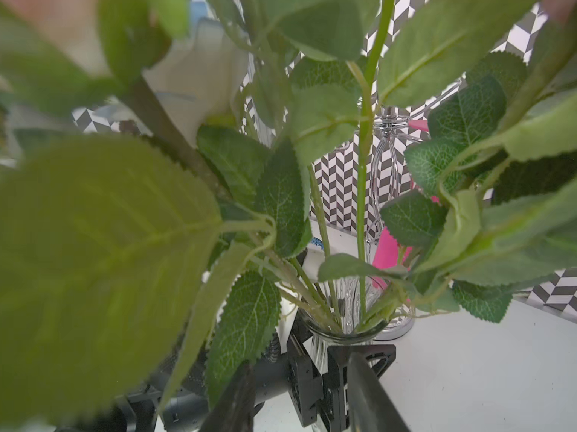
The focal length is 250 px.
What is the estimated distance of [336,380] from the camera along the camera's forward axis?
197mm

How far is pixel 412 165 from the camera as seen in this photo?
0.13 metres

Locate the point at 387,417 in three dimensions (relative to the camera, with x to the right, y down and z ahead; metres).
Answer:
(0.025, 0.048, 0.065)

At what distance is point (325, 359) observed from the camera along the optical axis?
21.1 cm

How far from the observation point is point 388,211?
0.452 feet

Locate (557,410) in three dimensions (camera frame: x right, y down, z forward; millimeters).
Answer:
(355, 241, 355)

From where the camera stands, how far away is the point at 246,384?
0.249 ft

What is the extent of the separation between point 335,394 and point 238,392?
0.16 metres

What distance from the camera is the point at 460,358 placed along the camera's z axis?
0.41 metres

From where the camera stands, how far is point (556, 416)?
1.147 ft

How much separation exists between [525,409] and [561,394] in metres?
0.06

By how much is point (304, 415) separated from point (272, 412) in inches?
7.08

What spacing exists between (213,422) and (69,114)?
8.1 cm

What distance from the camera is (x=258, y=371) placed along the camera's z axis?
20.7 cm

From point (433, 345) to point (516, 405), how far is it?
109mm

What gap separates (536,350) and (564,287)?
0.350 ft

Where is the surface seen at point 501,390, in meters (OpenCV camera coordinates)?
(0.299, 0.232, 0.375)

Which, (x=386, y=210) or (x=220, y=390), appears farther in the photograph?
(x=386, y=210)

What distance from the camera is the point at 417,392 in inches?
14.69
